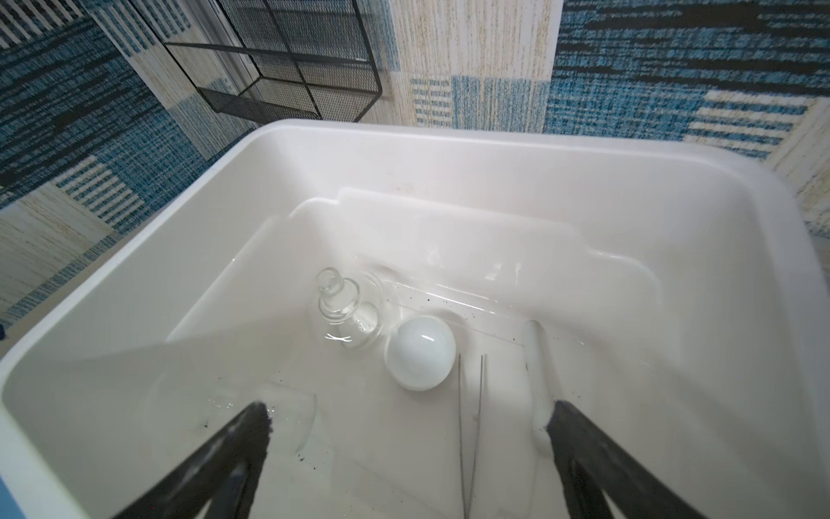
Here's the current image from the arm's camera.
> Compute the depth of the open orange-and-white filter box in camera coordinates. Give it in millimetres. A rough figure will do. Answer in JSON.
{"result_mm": null}
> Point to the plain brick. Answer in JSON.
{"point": null}
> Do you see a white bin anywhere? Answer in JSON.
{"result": true}
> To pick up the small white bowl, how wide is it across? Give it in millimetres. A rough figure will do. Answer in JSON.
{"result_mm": 69}
